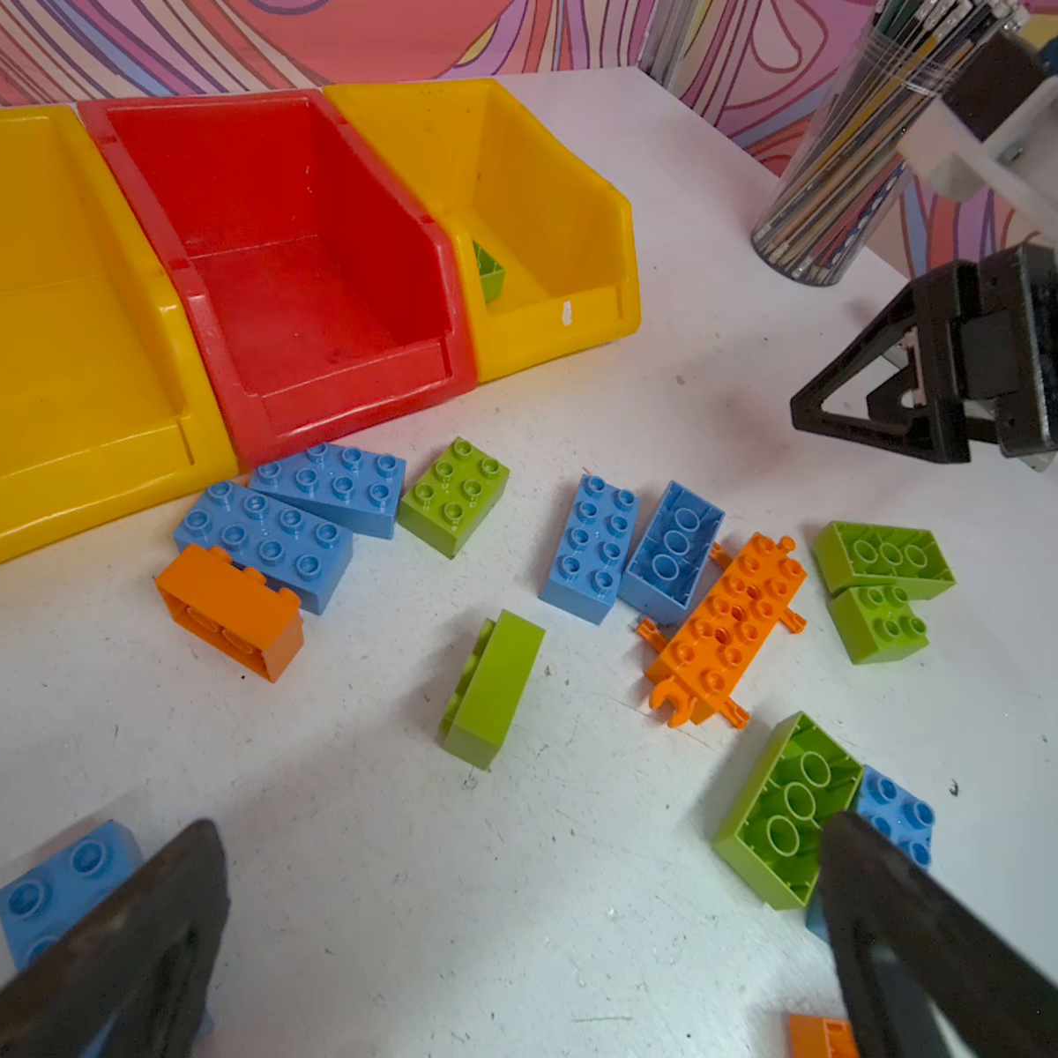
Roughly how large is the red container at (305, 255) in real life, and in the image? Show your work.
Real span: about 18.7 cm
Endpoints: (228, 98), (378, 421)
Apparent span = sqrt((378 - 228)^2 + (421 - 98)^2) = 356 px
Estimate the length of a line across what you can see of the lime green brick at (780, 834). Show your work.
Real span: about 6.8 cm
Endpoints: (751, 887), (833, 740)
Apparent span = sqrt((833 - 751)^2 + (887 - 740)^2) = 168 px
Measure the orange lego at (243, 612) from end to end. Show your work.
Real span: about 5.5 cm
Endpoints: (168, 567), (300, 647)
Apparent span = sqrt((300 - 168)^2 + (647 - 567)^2) = 154 px
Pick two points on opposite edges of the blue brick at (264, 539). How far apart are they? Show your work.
Real span: about 6.5 cm
Endpoints: (193, 506), (341, 576)
Apparent span = sqrt((341 - 193)^2 + (576 - 506)^2) = 164 px
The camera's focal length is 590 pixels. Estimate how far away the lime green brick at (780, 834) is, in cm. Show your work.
Distance from the camera = focal length * real span / apparent span = 590 * 6.8 / 168 = 23.9 cm
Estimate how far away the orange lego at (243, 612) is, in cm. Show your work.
Distance from the camera = focal length * real span / apparent span = 590 * 5.5 / 154 = 21.1 cm
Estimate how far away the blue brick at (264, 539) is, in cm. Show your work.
Distance from the camera = focal length * real span / apparent span = 590 * 6.5 / 164 = 23.4 cm
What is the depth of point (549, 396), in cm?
35.5
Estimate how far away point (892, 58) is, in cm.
39.2
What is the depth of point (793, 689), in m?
0.28
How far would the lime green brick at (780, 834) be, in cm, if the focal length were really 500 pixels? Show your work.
Distance from the camera = focal length * real span / apparent span = 500 * 6.8 / 168 = 20.2 cm
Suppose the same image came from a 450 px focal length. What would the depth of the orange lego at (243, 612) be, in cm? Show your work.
Distance from the camera = focal length * real span / apparent span = 450 * 5.5 / 154 = 16.1 cm
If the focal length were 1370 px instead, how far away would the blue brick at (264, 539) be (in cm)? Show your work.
Distance from the camera = focal length * real span / apparent span = 1370 * 6.5 / 164 = 54.3 cm
